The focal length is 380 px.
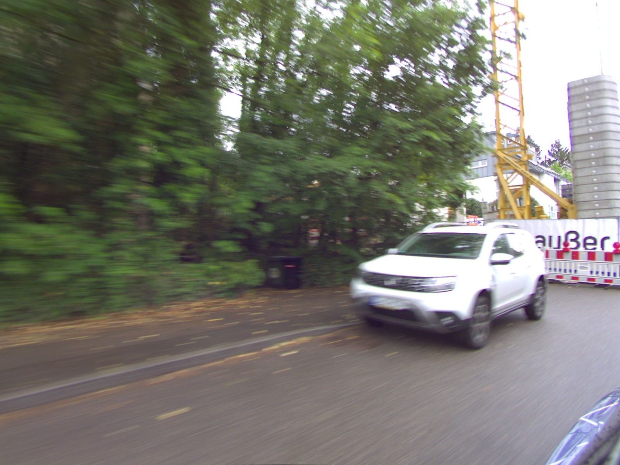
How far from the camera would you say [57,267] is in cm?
562

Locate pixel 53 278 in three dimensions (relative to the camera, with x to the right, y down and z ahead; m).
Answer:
(-3.51, 0.60, 5.05)

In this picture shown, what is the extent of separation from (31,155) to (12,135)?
21.2 ft

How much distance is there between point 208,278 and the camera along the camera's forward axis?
7.78 metres

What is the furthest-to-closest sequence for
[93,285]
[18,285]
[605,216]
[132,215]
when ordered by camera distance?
1. [605,216]
2. [132,215]
3. [93,285]
4. [18,285]

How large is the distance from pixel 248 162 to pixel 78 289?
4329 millimetres

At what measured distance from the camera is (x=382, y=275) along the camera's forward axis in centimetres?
546

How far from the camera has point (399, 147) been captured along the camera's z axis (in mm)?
8915

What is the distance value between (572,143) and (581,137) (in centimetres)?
233

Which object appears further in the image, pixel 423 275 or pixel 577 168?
pixel 577 168

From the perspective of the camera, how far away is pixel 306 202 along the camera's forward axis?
35.9 feet

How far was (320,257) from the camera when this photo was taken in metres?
11.5

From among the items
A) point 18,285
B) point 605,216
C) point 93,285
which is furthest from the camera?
point 605,216

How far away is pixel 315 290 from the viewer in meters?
9.40

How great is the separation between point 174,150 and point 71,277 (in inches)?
103

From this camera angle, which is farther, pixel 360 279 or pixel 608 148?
pixel 608 148

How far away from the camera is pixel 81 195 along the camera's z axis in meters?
7.20

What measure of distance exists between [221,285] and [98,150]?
358 centimetres

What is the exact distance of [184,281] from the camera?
290 inches

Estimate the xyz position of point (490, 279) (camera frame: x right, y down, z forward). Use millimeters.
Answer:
(2404, 598, 5337)

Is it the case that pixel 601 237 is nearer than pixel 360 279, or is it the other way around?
pixel 360 279

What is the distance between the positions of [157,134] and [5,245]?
2.69 metres

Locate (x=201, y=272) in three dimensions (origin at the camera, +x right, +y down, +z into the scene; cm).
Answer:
(-220, 79, 768)
